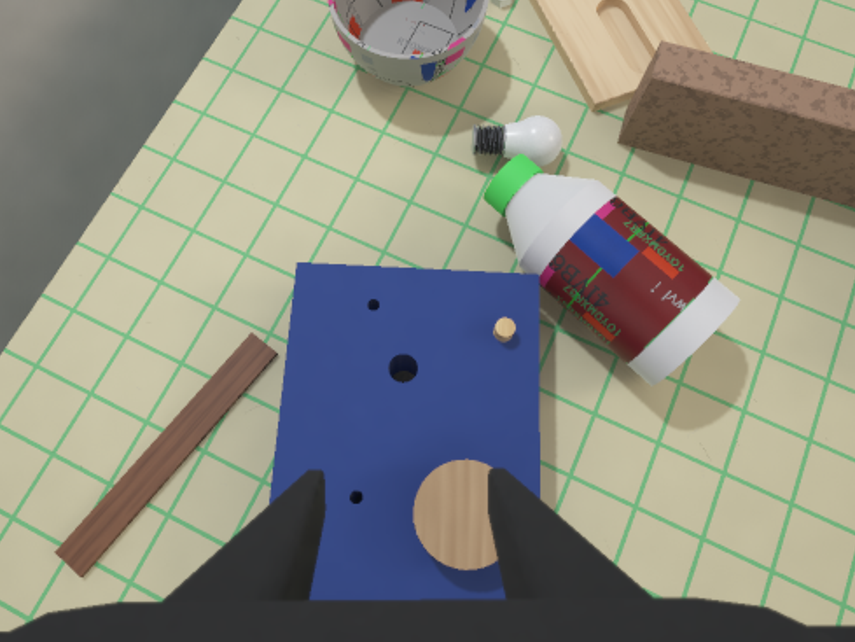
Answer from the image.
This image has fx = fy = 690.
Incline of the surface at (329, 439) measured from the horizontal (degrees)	0
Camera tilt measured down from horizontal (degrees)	73
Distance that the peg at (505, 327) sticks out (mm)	9
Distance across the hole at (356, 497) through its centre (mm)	6
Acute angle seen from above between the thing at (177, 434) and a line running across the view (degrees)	52
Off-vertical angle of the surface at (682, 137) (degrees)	0
